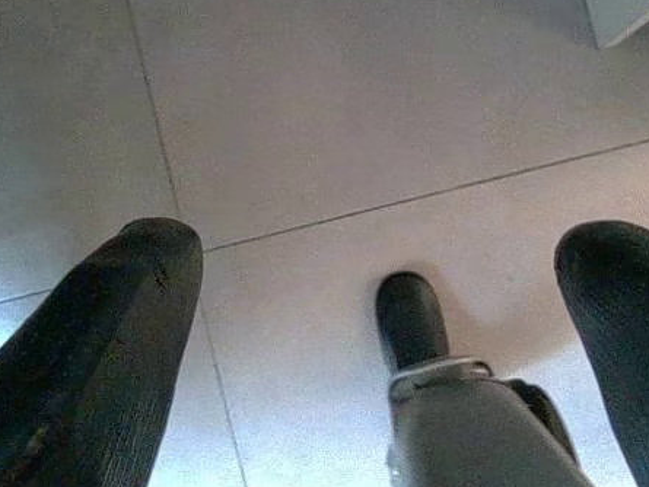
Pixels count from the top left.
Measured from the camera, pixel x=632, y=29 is 53.4 centimetres away.
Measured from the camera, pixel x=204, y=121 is 64.5 centimetres away.
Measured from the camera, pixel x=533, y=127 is 61.1 centimetres away.
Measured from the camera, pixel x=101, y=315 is 7.0 centimetres away.
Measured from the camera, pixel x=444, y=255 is 62.9 centimetres away.
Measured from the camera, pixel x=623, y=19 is 53.2 centimetres away.
